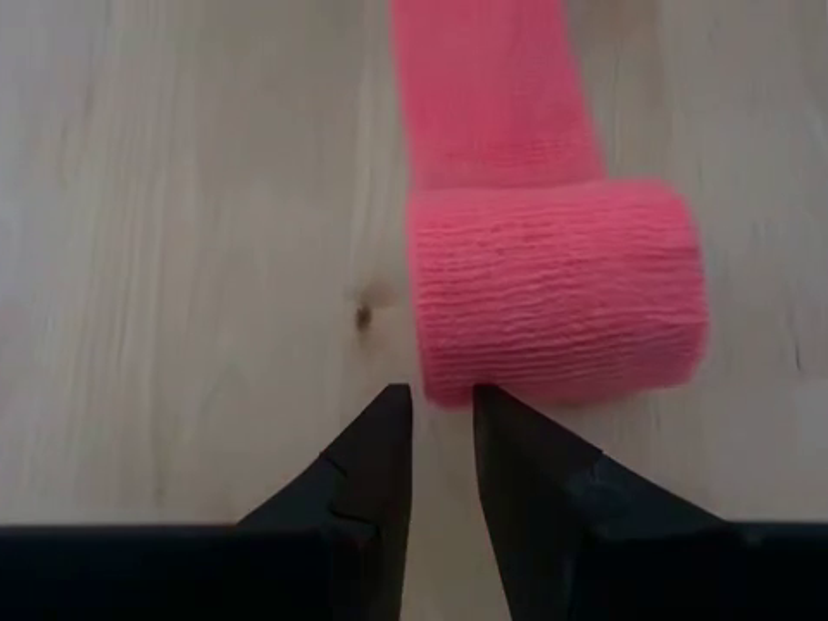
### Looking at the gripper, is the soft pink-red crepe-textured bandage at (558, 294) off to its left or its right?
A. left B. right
B

